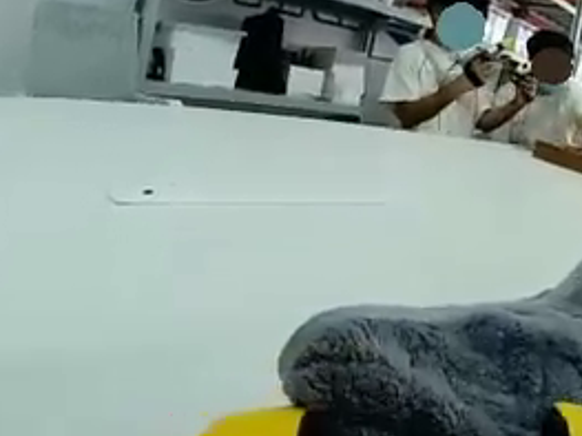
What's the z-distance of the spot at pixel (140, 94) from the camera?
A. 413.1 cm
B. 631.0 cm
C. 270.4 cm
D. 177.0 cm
D

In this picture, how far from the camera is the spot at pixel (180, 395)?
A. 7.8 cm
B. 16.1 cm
B

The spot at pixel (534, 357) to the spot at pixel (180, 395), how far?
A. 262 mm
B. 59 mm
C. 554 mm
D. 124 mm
D

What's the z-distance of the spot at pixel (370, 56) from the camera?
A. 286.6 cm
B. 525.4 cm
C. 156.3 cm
A

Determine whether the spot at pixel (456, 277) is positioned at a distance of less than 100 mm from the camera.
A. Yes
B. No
B

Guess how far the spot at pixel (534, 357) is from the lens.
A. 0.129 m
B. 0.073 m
A

